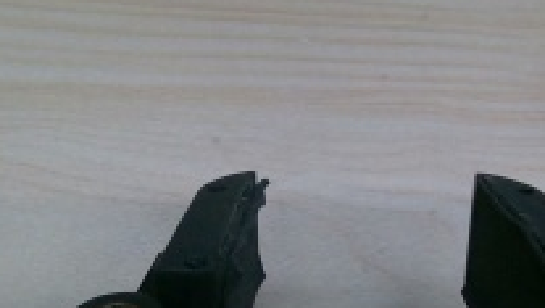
**Question:** how far away is point (319, 82) from the camera in this shot
(Unit: centimeters)
**Answer:** 14.6 centimetres

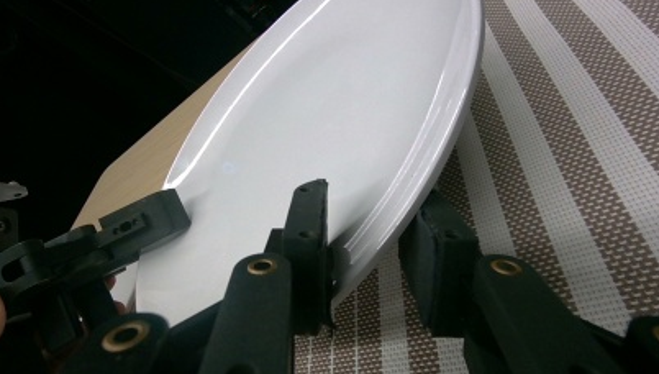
**Question:** how far away is the plate at (331, 114) from the camera in this shot
(Unit: centimeters)
**Answer:** 17.5 centimetres

